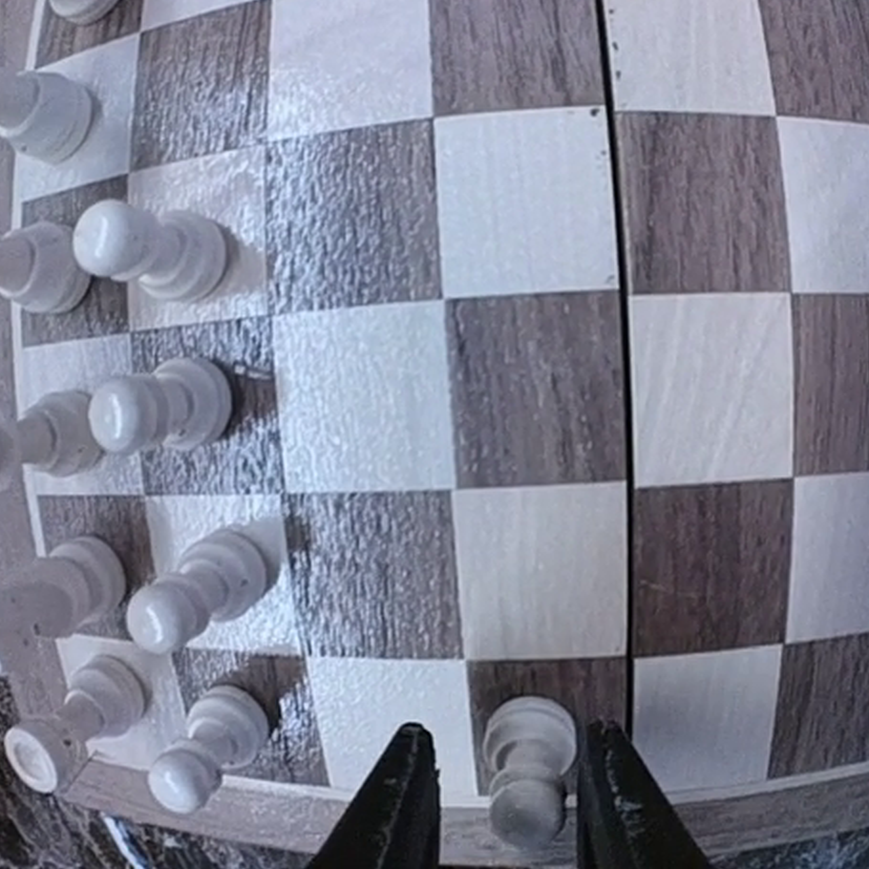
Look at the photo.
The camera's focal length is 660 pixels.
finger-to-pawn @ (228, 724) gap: 2.1 in
